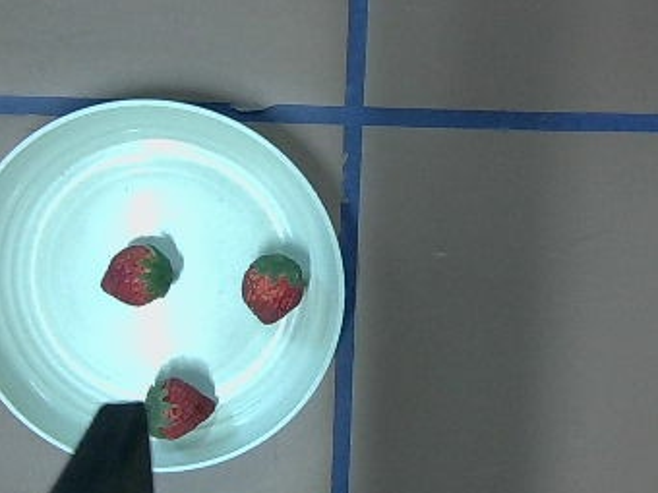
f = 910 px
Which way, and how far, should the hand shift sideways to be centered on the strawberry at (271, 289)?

Left: 5.9 cm.

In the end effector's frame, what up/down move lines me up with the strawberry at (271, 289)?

Down: 6.2 cm.

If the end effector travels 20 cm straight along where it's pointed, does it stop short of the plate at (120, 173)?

Yes.

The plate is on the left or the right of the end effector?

Left.

